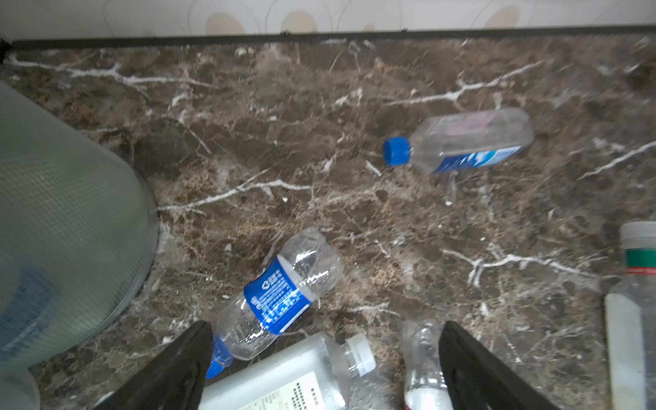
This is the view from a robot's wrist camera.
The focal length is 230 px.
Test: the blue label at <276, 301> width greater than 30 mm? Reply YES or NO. YES
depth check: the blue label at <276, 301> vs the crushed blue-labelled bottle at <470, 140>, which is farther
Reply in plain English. Checking the blue label at <276, 301> against the crushed blue-labelled bottle at <470, 140>, the farther from the camera turns out to be the crushed blue-labelled bottle.
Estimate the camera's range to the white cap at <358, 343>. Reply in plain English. Relative to the camera, the white cap at <358, 343> sits at a depth of 215 mm.
